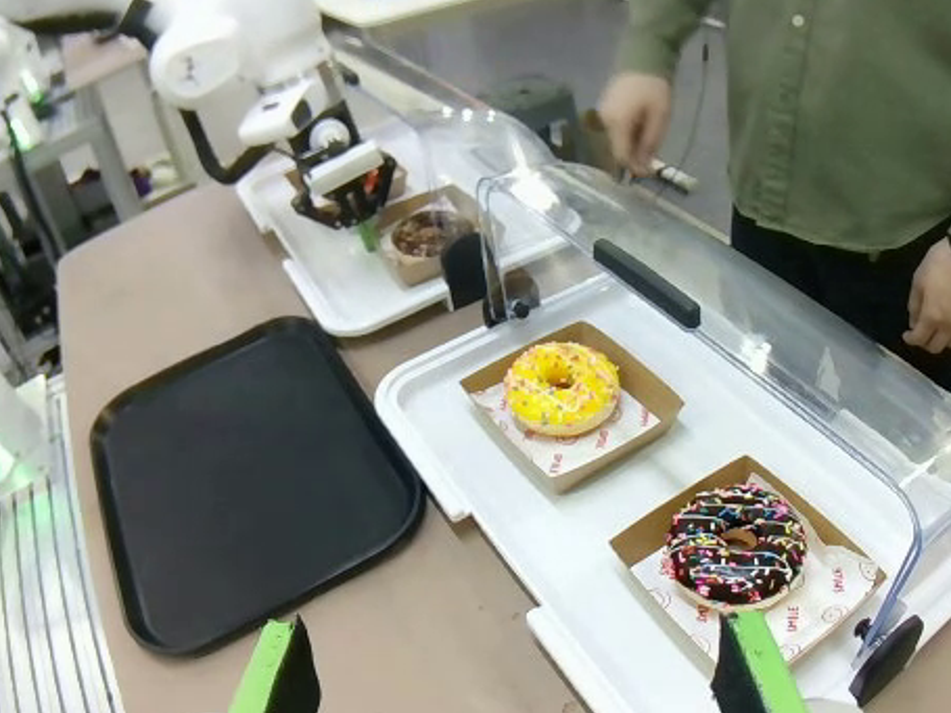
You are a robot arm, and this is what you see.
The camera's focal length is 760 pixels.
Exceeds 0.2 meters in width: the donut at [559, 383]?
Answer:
No
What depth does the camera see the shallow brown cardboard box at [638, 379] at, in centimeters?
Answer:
62.4 centimeters
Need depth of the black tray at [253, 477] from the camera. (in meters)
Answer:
0.616 meters
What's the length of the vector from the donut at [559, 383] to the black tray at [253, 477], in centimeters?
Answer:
27.6 centimeters
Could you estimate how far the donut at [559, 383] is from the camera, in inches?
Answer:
24.6 inches
